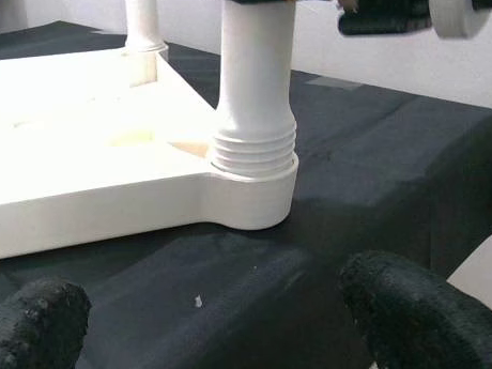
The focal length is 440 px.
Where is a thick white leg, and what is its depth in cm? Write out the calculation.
Location: (255, 137)
Endpoints: (220, 88), (287, 90)
Size in the image = sqrt((287 - 220)^2 + (90 - 88)^2) = 67 px
True size: about 3.8 cm
Depth = focal length * true size / size in the image = 440 * 3.8 / 67 = 25.0 cm
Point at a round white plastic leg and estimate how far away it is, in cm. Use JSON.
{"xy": [454, 24], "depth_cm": 16.3}
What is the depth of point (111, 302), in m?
0.235
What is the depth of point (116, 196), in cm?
26.5
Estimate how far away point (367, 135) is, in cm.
39.7
